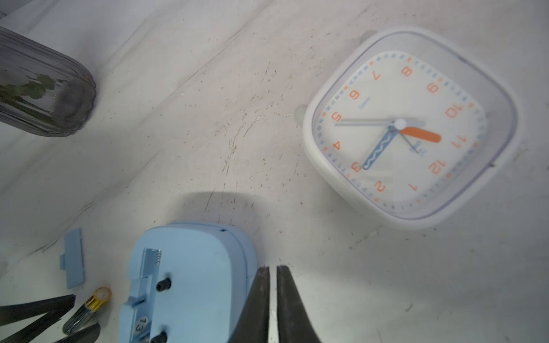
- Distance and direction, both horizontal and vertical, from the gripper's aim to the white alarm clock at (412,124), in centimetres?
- Right 7.8 centimetres, then up 6.0 centimetres
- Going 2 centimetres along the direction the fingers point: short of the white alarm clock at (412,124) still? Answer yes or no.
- Yes
